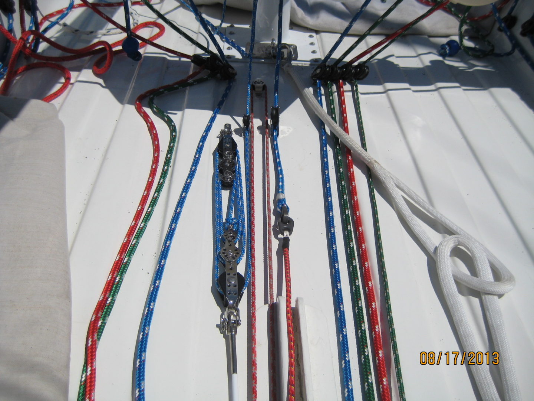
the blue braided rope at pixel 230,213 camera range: 48.2 centimeters
